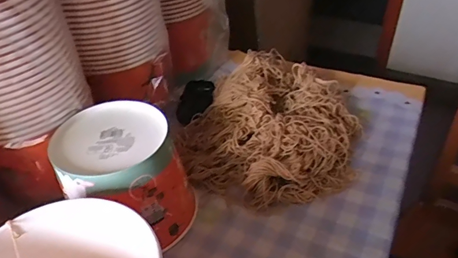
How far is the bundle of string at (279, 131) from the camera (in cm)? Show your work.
Opposite edges: (178, 131), (361, 131)
Physical size ≈ 28.5 cm
Size in pixels = 361 - 178 = 183 px
Focal length ≈ 380 px
Depth = focal length · physical size / size in pixels = 380 · 28.5 / 183 = 59.2 cm
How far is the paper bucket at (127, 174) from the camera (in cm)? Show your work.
Opposite edges: (109, 101), (165, 250)
Physical size ≈ 19.5 cm
Size in pixels = √((165 - 109)² + (250 - 101)²) = 159 px
Depth = focal length · physical size / size in pixels = 380 · 19.5 / 159 = 46.6 cm
